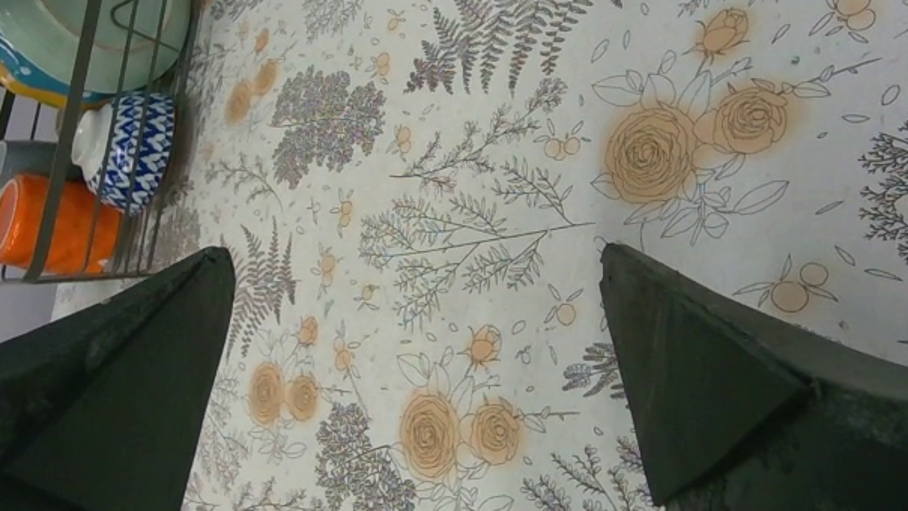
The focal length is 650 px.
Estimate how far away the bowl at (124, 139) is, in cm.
56.0
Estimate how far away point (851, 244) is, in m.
0.213
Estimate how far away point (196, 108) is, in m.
0.594
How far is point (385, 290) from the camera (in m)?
0.365
